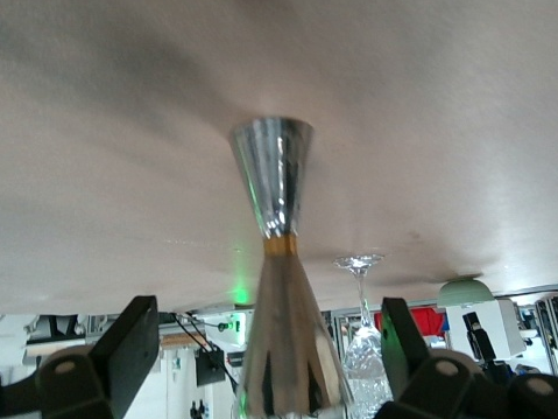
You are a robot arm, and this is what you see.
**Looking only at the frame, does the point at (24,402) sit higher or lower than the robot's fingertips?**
lower

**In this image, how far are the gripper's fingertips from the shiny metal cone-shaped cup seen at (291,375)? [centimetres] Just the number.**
1.7

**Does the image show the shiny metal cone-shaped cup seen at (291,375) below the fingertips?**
yes

